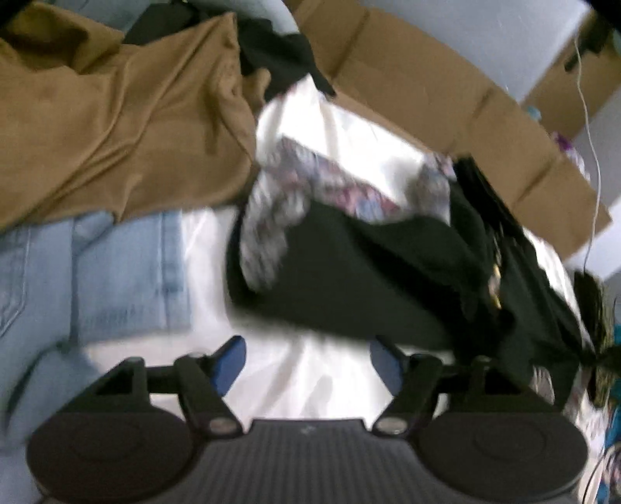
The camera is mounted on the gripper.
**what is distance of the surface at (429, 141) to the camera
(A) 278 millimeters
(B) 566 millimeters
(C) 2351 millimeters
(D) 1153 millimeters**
B

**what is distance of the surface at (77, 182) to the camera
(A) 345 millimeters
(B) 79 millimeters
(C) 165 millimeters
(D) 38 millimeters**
C

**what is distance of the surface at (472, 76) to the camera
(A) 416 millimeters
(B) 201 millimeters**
A

